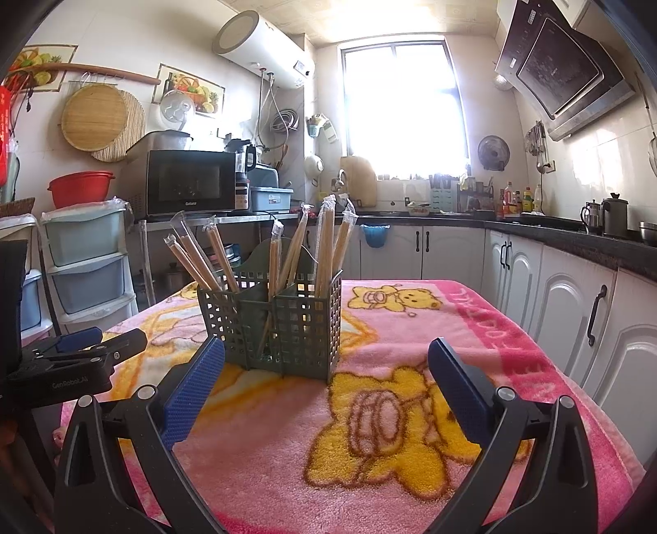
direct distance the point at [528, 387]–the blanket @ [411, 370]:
6.2 inches
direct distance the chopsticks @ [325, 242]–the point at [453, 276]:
56.1 inches
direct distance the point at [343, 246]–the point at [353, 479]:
10.1 inches
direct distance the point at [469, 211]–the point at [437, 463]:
74.1 inches
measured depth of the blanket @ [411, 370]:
11.1 inches
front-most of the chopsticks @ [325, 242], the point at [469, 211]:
the chopsticks @ [325, 242]
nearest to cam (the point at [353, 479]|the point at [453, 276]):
the point at [353, 479]
